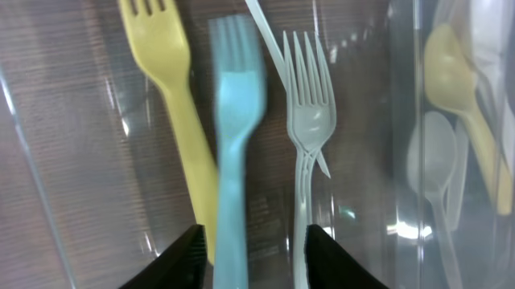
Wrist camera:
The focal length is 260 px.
Relative to the end effector, the white spoon seen at (438, 132) falls on the right.
In the photo, the white fork seen at (311, 107) is found to the right of the gripper.
